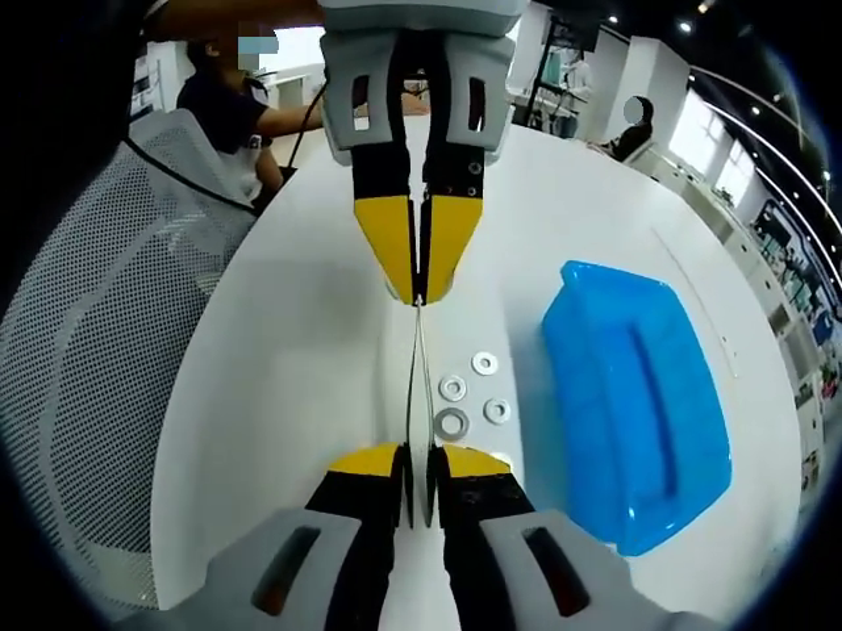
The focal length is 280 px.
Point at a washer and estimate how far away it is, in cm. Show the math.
Position in the image: (453, 425)
Edges: (434, 423), (469, 423)
Span in pixels = 469 - 434 = 35 px
Physical span ≈ 1.9 cm
Distance = focal length * physical span / span in pixels = 280 * 1.9 / 35 = 15.2 cm
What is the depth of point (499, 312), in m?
0.192
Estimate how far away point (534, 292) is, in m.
0.208
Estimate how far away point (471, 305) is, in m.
0.192
